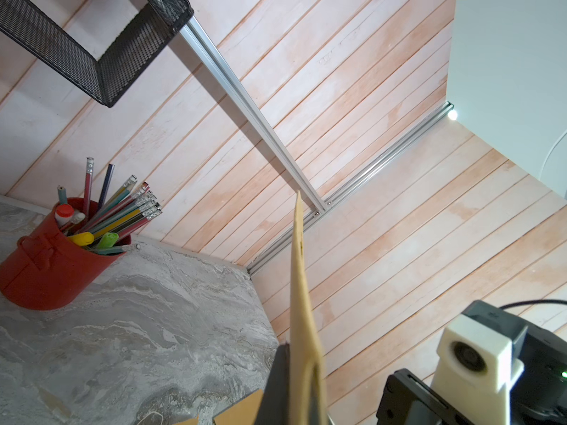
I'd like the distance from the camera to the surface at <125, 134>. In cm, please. 43 cm.
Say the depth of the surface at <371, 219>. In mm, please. 859 mm.
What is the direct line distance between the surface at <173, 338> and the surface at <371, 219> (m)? 0.69 m.
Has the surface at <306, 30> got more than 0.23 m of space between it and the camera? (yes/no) Yes.
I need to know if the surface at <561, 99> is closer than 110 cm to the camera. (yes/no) Yes.
